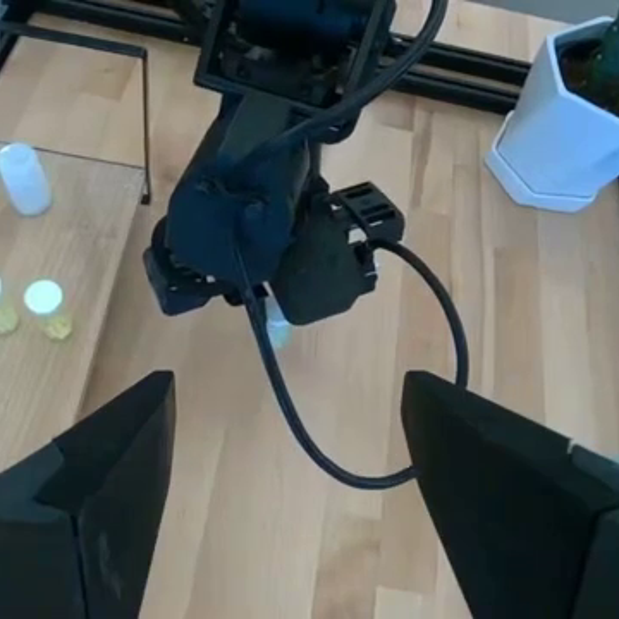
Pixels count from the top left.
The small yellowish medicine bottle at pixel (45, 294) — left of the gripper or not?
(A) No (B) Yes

B

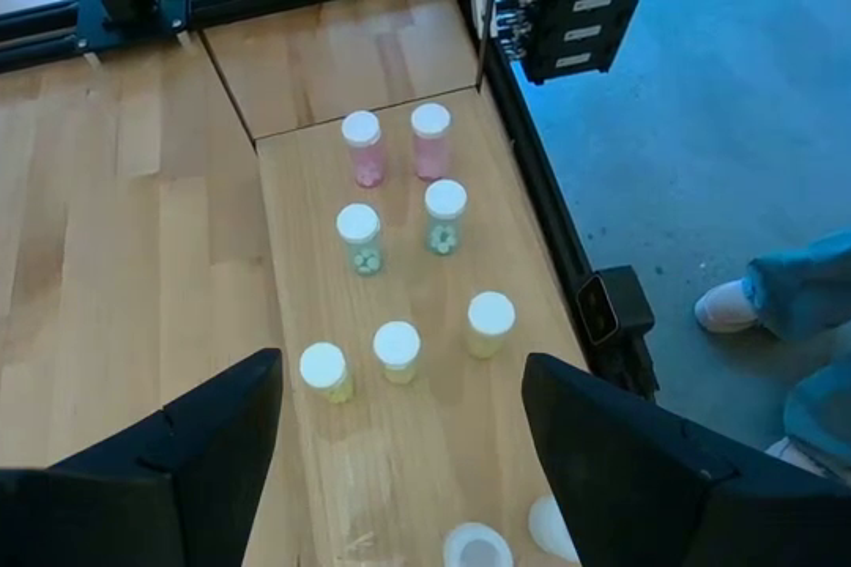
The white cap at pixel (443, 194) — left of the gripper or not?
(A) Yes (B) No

B

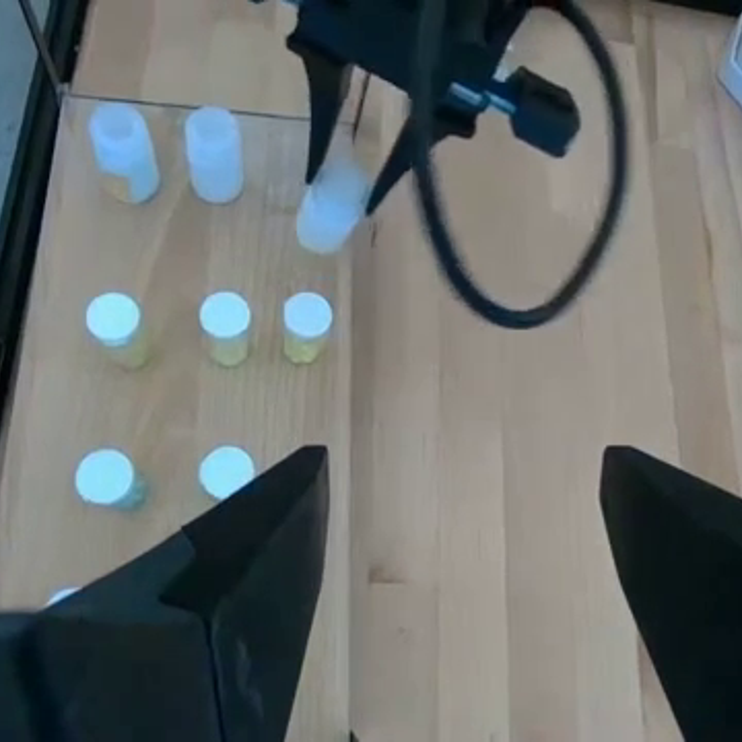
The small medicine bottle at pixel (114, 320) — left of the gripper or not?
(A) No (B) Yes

B

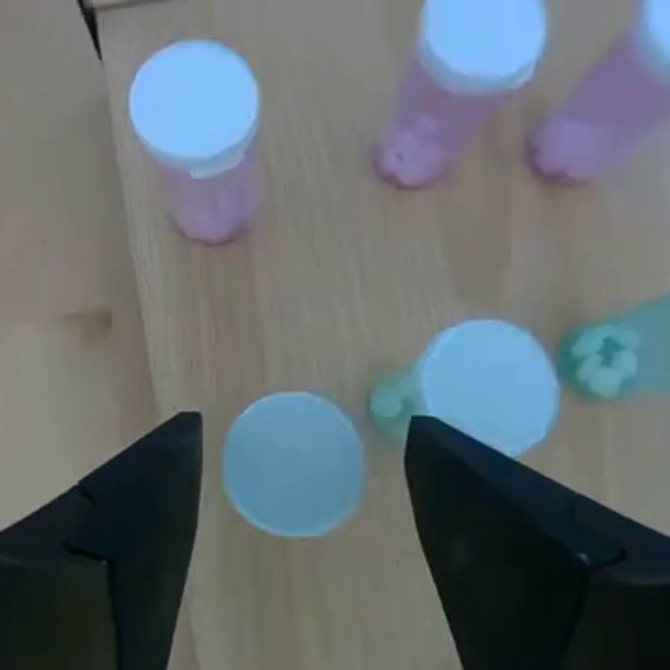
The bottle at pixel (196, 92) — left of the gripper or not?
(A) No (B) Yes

B

